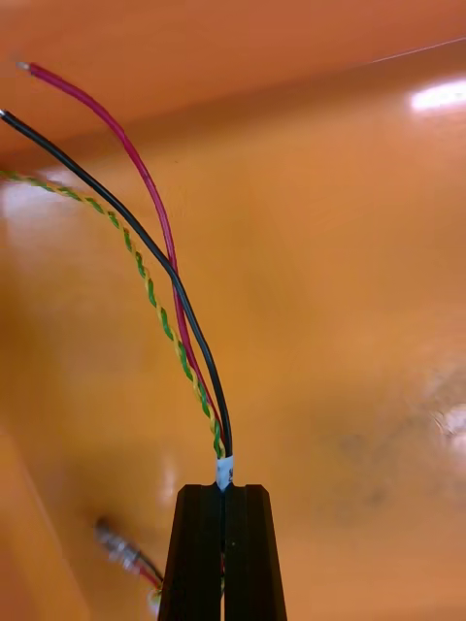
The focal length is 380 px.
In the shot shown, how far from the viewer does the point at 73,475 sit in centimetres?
15.7

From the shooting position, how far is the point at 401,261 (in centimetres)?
12.9

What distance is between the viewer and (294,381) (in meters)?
0.14

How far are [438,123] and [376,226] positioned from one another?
0.04 m

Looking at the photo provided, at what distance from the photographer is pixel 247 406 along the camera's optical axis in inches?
5.74

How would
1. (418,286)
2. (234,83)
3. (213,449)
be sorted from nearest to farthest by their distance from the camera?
(234,83) < (418,286) < (213,449)

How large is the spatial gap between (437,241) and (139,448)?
13.3 cm

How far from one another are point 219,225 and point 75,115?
0.05m

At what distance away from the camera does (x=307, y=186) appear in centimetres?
12.3

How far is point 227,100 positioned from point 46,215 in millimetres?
70

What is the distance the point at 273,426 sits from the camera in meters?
0.15

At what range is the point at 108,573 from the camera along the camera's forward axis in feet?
0.56

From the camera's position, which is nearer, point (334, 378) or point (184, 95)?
point (184, 95)

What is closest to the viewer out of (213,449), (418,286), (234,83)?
(234,83)

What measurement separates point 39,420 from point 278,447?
9.5cm

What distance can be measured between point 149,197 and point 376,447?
0.415 ft

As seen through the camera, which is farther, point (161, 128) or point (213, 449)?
point (213, 449)

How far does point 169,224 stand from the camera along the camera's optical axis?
12.7 cm

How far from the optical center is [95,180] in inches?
4.86

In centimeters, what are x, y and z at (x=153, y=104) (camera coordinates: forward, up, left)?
(11.2, 6.1, 2.1)

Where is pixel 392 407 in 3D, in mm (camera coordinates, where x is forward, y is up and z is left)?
(144, -37, -64)

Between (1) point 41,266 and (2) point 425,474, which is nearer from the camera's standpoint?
(1) point 41,266

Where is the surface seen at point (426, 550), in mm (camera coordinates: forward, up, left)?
(164, -104, -87)
